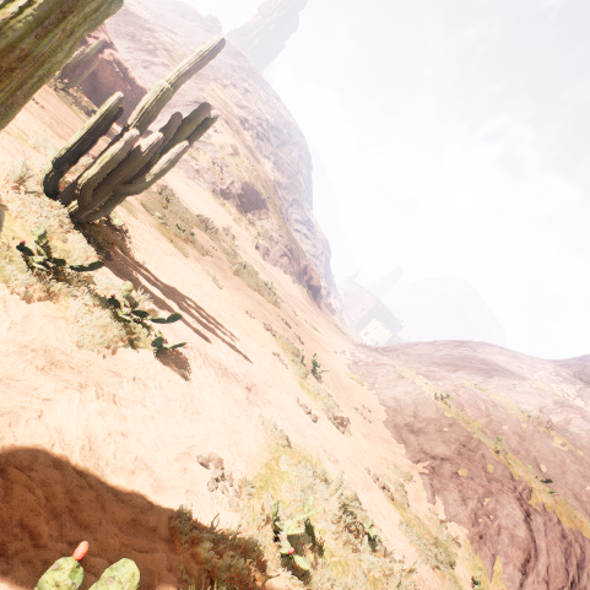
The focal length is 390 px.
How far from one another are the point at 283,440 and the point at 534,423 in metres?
17.3

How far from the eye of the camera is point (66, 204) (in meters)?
6.46

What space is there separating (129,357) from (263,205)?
125 ft

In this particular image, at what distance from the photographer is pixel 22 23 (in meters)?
1.53

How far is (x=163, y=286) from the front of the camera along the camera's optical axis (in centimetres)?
775

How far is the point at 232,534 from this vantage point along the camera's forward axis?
3.68 m

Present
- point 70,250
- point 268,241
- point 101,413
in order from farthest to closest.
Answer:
point 268,241 > point 70,250 > point 101,413

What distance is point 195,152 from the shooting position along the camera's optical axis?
33.5 m

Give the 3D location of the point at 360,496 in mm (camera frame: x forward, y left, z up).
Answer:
(7536, -1218, -3673)

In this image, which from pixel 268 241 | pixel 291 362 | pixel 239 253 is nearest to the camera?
pixel 291 362

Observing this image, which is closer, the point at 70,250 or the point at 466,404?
the point at 70,250

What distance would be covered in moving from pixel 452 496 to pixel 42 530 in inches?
450

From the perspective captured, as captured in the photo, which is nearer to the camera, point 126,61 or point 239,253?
point 239,253

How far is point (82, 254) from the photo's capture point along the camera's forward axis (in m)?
5.75

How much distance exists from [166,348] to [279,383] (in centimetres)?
413

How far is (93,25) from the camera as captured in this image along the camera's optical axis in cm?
169

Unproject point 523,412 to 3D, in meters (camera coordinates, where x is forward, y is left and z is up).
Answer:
(19.76, -11.43, -5.80)

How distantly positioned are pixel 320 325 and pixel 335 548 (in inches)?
1122

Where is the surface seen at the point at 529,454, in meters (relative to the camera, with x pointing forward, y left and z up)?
(16.38, -9.65, -6.47)

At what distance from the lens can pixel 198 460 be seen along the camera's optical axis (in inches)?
167

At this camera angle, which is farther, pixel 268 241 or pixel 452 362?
pixel 268 241

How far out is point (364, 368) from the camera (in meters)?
20.9

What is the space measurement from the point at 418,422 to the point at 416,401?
1.63 meters
